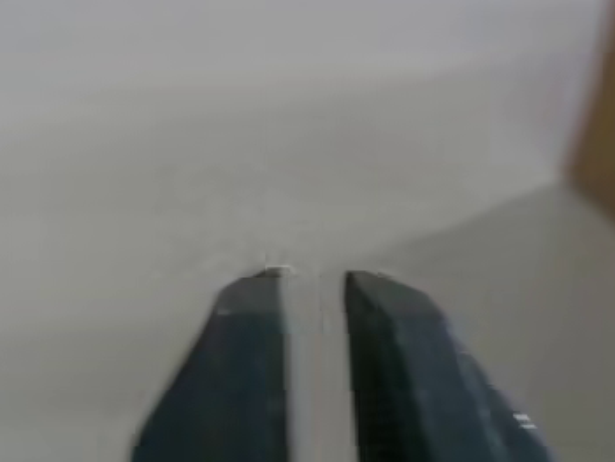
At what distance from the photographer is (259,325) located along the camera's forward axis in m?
0.07

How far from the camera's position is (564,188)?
195mm

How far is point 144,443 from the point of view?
6.3 cm

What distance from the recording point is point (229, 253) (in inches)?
6.73

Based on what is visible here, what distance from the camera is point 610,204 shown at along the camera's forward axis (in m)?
0.18

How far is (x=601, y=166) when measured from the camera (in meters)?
0.18
